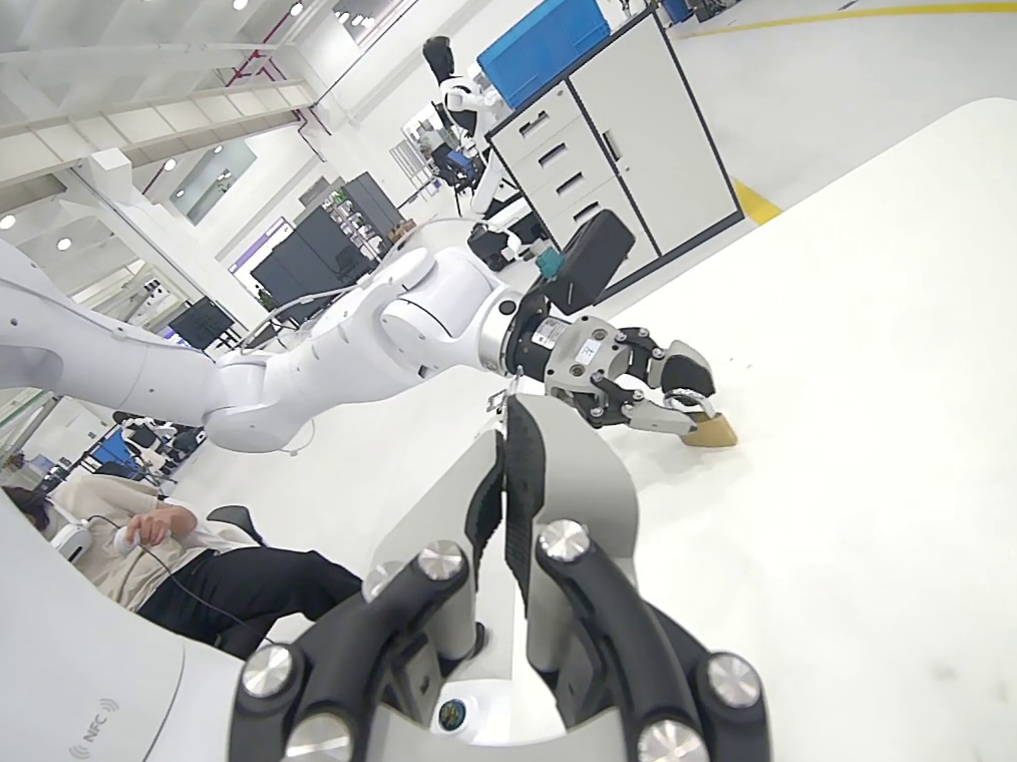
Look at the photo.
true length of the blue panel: 1.4 feet
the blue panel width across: 0.7 feet
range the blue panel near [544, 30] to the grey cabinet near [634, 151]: 1.8 feet
